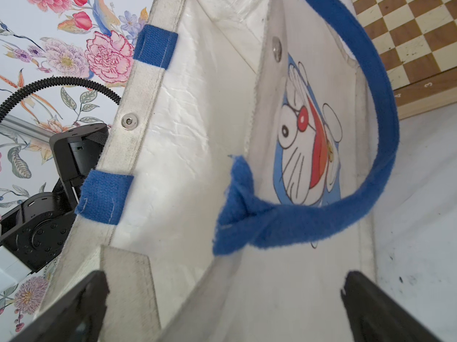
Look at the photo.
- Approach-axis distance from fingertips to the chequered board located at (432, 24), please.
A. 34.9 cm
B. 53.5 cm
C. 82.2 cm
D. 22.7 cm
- D
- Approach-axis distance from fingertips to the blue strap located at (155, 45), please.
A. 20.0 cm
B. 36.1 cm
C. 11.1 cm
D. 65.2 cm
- A
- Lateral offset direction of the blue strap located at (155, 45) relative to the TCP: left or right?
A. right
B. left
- B
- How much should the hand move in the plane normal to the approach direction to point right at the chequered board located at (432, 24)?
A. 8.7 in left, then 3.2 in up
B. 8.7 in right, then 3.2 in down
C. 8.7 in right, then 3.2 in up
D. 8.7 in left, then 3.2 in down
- C
